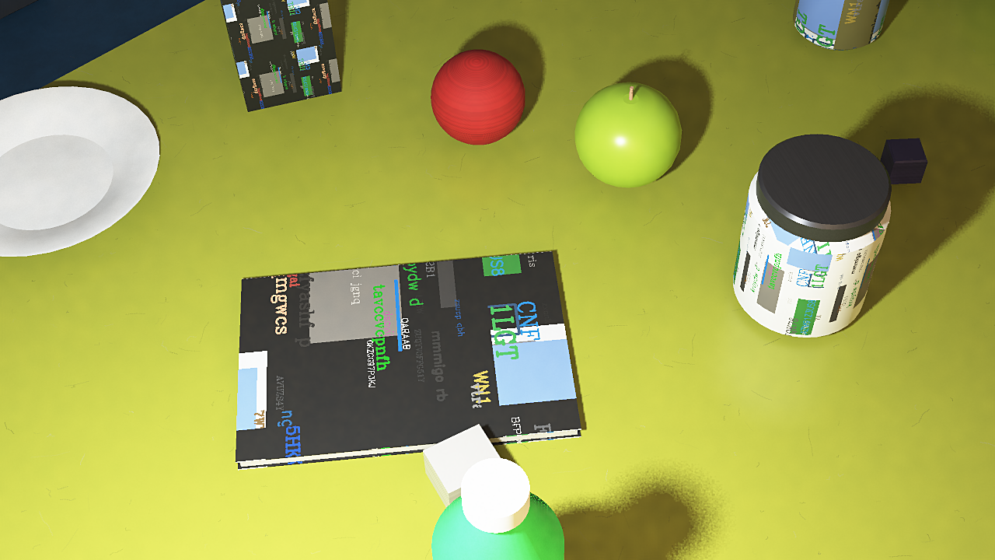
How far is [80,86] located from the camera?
38.67 inches

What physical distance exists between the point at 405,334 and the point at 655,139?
0.210 meters

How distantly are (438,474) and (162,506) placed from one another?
163 millimetres

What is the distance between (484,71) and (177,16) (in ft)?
0.961

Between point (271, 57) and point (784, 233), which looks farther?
point (271, 57)

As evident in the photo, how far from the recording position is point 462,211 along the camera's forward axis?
2.931 ft

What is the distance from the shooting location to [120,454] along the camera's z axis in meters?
0.776

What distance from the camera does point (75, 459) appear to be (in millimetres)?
775

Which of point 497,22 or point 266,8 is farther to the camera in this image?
point 497,22

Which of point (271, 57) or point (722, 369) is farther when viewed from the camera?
point (271, 57)

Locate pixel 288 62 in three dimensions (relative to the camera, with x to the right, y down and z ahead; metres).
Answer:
(-0.150, -0.156, 0.936)

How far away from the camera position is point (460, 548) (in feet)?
1.910

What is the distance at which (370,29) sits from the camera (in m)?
1.016

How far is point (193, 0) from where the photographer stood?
7.543 feet

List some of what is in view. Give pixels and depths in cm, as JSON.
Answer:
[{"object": "ball", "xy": [478, 97], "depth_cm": 88.3}, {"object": "jar", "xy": [811, 235], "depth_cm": 74.4}]

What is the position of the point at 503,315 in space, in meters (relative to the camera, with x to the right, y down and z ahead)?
(0.004, 0.022, 0.824)

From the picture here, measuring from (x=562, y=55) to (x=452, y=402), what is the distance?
0.331 metres

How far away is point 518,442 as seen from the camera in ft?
2.539
